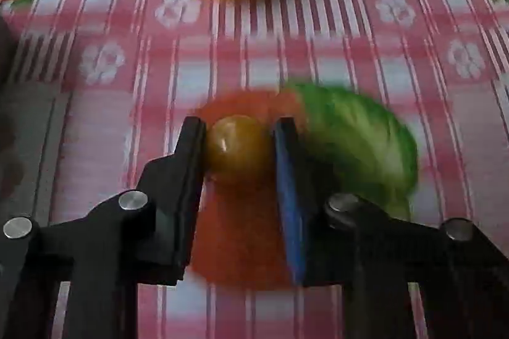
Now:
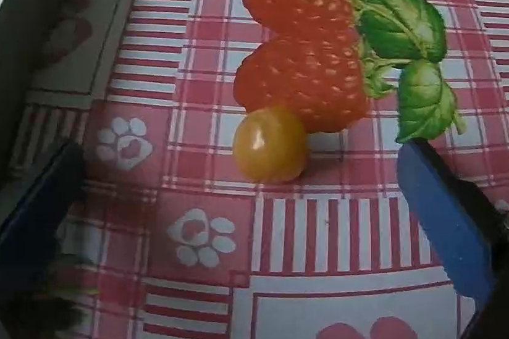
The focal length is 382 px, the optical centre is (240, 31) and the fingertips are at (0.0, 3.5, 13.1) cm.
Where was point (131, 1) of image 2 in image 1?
[59, 142]
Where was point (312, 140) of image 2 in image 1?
[263, 300]
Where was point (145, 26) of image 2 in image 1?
[76, 175]
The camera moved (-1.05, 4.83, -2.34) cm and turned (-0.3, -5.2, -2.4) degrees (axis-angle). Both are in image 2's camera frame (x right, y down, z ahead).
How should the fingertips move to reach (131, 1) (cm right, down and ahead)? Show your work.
Same point in image 1: (59, 142)
Lens distortion: too large to triangulate
Depth: about 15.4 cm
Right of the camera = (x - centre x) * depth / focal length = (131 - 240) * 15.4 / 382 = -4.4 cm
Down from the camera = (y - centre y) * depth / focal length = (1 - 31) * 15.4 / 382 = -1.2 cm
From the fingertips = (right, down, depth) - fingertips = (-4.4, -1.2, 15.4) - (0.0, 3.5, 13.1) = (-4.4, -4.7, 2.3) cm
Between the fingers? no
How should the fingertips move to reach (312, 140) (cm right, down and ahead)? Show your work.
Same point in image 1: (263, 300)
Lens distortion: too large to triangulate
Depth: about 11.7 cm
Right of the camera: about 2.3 cm
Down from the camera: about 3.5 cm
From the fingertips = (right, down, depth) - fingertips = (2.3, 3.5, 11.7) - (0.0, 3.5, 13.1) = (2.3, 0.0, -1.4) cm
Between the fingers? maybe
